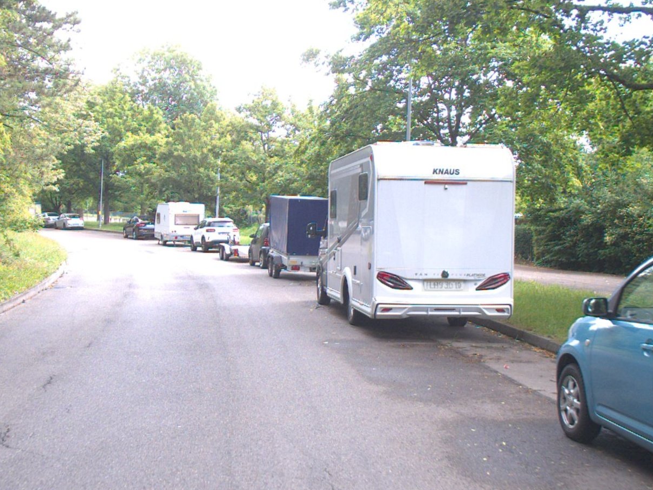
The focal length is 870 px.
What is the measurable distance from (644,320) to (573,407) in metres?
1.34

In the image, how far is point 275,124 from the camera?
159ft

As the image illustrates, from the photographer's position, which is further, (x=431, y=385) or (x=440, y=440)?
(x=431, y=385)

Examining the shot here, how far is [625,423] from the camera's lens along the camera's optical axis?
20.4 feet

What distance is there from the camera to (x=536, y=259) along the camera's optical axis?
3765 cm

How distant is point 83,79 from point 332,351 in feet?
58.7

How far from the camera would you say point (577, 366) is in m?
6.97

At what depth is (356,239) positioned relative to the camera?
557 inches

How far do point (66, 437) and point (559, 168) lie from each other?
2228 centimetres

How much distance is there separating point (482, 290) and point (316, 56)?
13.5 m

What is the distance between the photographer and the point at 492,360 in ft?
36.3

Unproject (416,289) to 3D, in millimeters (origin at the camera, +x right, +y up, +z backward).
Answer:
(1314, -625, -12938)

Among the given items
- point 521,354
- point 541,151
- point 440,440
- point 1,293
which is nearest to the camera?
point 440,440

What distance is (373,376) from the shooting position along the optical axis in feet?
30.8

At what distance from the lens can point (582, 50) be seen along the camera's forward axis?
54.5ft

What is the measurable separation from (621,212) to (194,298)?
18.8 meters

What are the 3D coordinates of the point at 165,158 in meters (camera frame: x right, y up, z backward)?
(-11.59, 5.92, -62.43)

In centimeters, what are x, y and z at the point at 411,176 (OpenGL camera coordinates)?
(123, 96, -1288)

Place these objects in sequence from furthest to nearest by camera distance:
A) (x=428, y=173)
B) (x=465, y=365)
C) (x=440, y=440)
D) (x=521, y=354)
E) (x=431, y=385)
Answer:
(x=428, y=173) > (x=521, y=354) > (x=465, y=365) > (x=431, y=385) > (x=440, y=440)

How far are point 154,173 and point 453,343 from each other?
2159 inches

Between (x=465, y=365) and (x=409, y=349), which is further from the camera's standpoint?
(x=409, y=349)

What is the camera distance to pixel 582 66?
16.4 metres

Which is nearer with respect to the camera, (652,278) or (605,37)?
(652,278)
